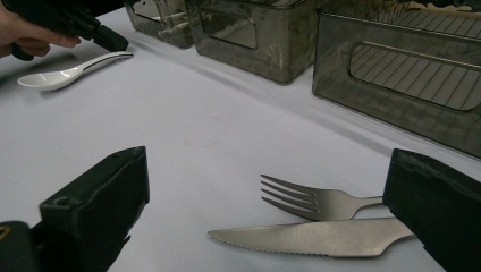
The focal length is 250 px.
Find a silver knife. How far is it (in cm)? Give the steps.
Location: (353, 238)
Edges: (310, 222), (311, 253)
Size in pixels = √((311 - 310)² + (253 - 222)²) = 31 px
Real size ≈ 1.8 cm
Distance from the camera = focal length × real size / size in pixels = 250 × 1.8 / 31 = 14.5 cm
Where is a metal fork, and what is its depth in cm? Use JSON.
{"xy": [326, 205], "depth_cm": 15.6}
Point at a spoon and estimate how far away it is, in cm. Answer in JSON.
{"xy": [52, 81], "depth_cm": 31.2}
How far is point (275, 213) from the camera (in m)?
0.159
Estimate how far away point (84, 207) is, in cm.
5.5
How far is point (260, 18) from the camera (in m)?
0.222
